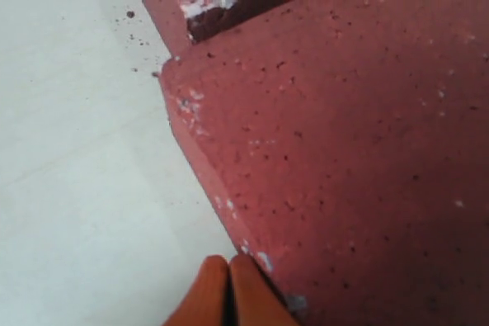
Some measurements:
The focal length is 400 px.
the brick seen at (x=330, y=119) separation from fingertips (mm):
56
